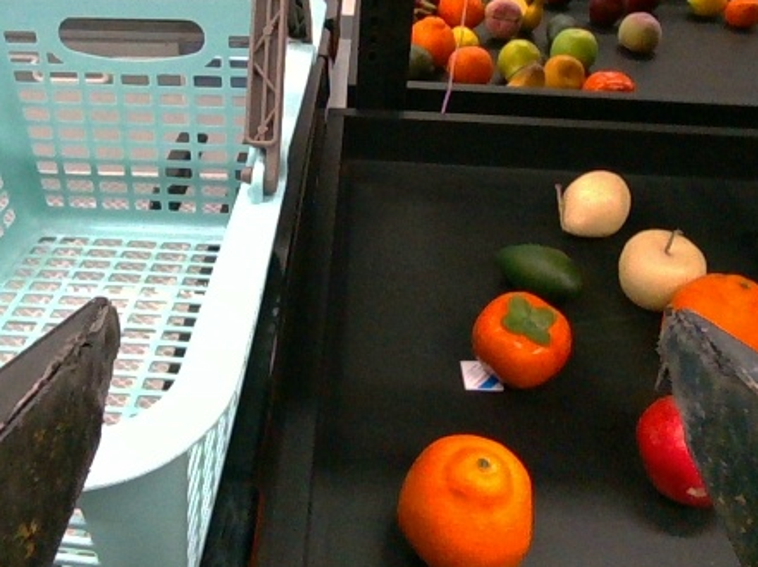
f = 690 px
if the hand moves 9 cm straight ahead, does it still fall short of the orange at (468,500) Yes
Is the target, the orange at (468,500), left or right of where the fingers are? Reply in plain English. Relative to the gripper, the orange at (468,500) is on the right.
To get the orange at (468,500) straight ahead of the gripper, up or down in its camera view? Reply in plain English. Seen from the hand camera, aiming at the orange at (468,500) calls for a shift down.
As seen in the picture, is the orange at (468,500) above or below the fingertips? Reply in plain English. In the picture, the orange at (468,500) is below the fingertips.
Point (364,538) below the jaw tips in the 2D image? Yes.
